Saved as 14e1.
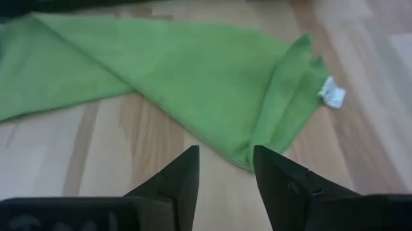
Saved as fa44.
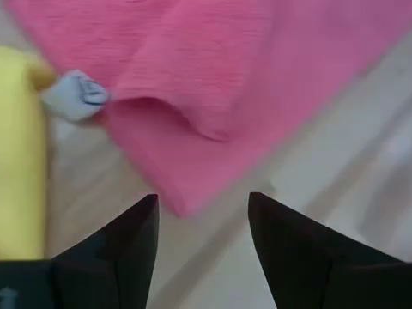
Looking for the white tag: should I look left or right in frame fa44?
Left.
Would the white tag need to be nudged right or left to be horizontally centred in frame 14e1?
Left.
